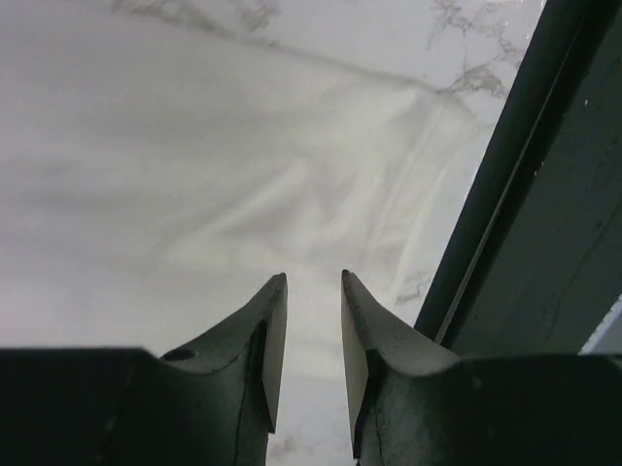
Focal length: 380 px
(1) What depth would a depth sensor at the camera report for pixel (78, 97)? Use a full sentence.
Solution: Relative to the camera, pixel (78, 97) sits at a depth of 173 millimetres.
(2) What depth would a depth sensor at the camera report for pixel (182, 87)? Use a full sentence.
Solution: Relative to the camera, pixel (182, 87) sits at a depth of 176 millimetres.
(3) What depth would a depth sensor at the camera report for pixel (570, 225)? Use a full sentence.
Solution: Relative to the camera, pixel (570, 225) sits at a depth of 243 millimetres.
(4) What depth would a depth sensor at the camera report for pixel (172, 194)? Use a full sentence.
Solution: Relative to the camera, pixel (172, 194) sits at a depth of 203 millimetres.
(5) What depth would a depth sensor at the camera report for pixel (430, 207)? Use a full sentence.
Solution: Relative to the camera, pixel (430, 207) sits at a depth of 228 millimetres.
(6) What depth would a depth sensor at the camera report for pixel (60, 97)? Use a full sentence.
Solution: Relative to the camera, pixel (60, 97) sits at a depth of 172 millimetres.
